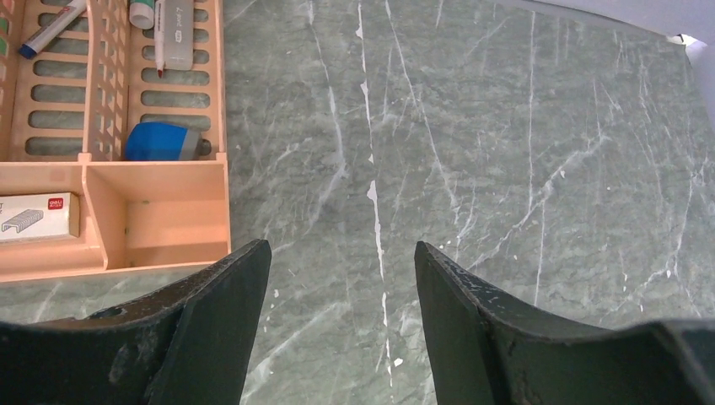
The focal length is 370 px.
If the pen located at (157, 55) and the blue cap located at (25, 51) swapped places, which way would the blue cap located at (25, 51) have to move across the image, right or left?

right

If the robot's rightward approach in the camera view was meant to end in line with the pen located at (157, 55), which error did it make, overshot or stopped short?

overshot

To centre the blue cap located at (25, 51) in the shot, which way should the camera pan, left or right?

left

